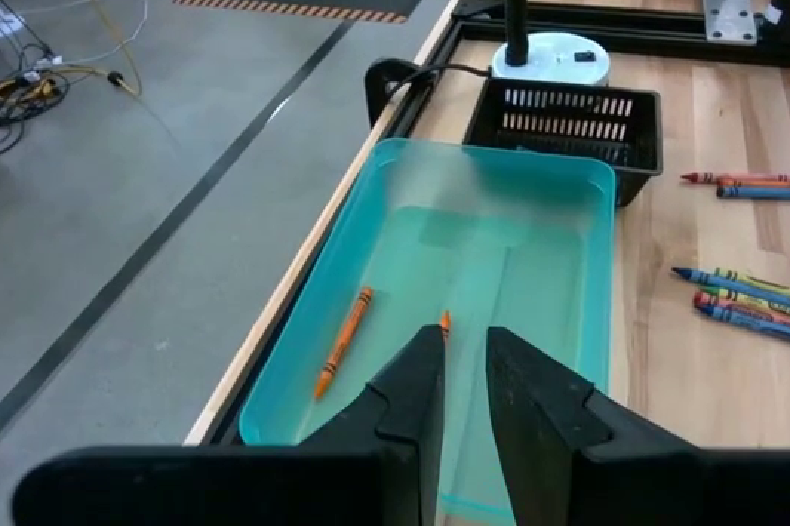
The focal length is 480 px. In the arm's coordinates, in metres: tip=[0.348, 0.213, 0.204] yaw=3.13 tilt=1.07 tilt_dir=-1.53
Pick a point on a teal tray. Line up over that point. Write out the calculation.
Teal tray: at (566, 258)
Spot straight below the gripper: below the picture
Offset right in the picture ≈ 0.084 m
Offset up in the picture ≈ 0.196 m
Picture right, in the arm's axes = (cos(yaw), sin(yaw)) = (cos(3.13), sin(3.13)) = (-1.000, 0.012)
Picture up, in the arm's axes = (-sin(yaw), cos(yaw)) = (-0.012, -1.000)
Move = offset right × picture right + offset up × picture up = 0.084 × (-1.000, 0.012) + 0.196 × (-0.012, -1.000) = (-0.086, -0.195) m
Goal = tip + move = (0.348, 0.213) + (-0.086, -0.195) = (0.262, 0.018) m
Distance to move = √((-0.086)² + (-0.195)²) = 0.213 m
Already lined up (within 0.02 m)? 0.213 ≥ 0.02, so no
